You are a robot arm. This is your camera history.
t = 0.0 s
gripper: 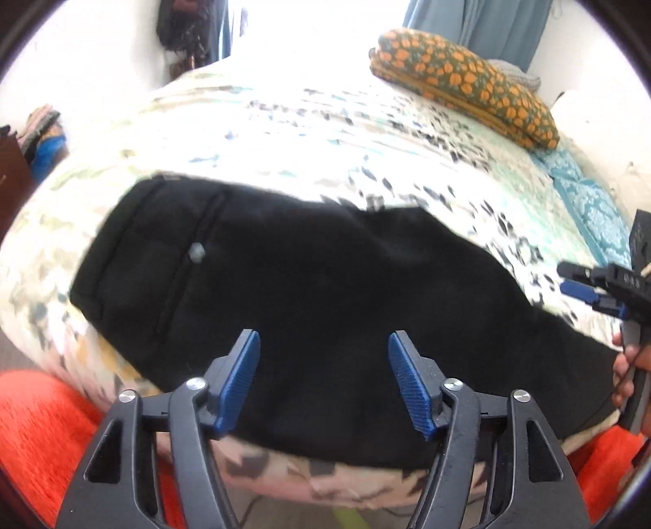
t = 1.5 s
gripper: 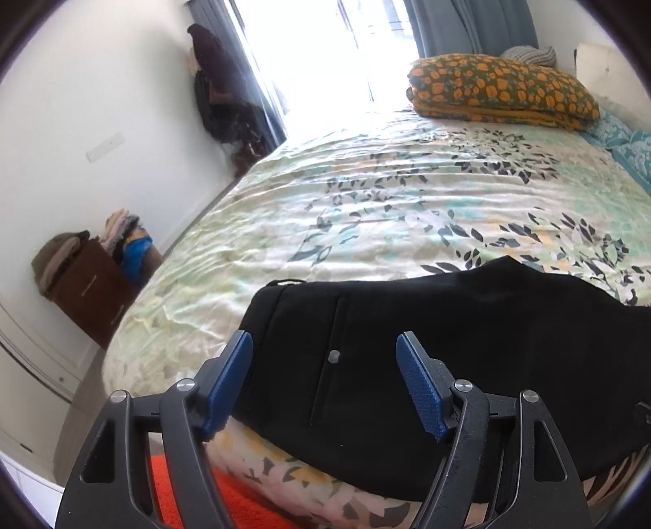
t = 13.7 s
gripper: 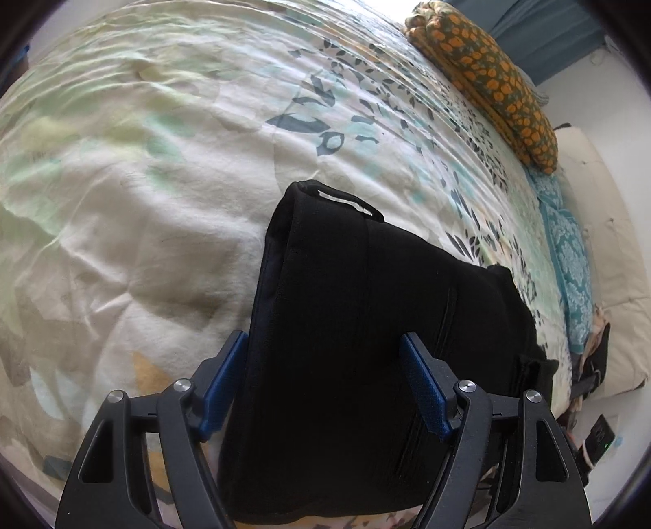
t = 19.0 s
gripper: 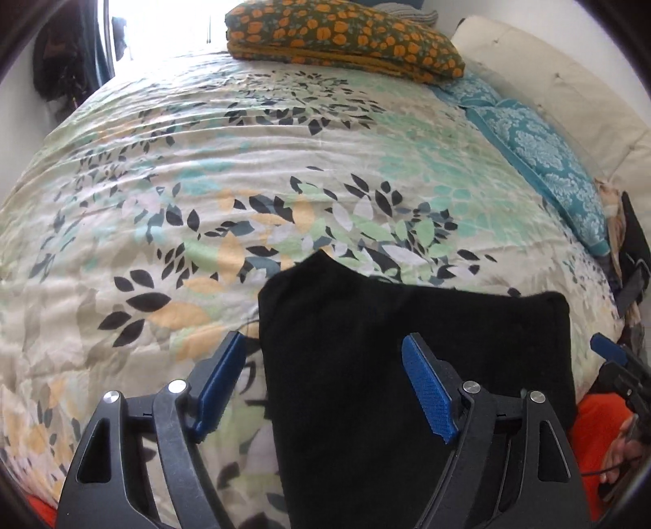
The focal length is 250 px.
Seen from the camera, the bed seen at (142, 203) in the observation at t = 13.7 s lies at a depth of 11.0 cm.
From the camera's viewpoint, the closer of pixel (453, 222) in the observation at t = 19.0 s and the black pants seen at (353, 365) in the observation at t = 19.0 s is the black pants seen at (353, 365) in the observation at t = 19.0 s.
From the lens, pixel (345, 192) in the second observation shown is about 50.9 cm away.
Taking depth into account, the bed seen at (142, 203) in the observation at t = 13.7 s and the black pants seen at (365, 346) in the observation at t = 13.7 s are 13.9 cm apart.
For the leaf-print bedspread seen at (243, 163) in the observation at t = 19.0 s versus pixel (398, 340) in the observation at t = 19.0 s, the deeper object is the leaf-print bedspread seen at (243, 163) in the observation at t = 19.0 s.
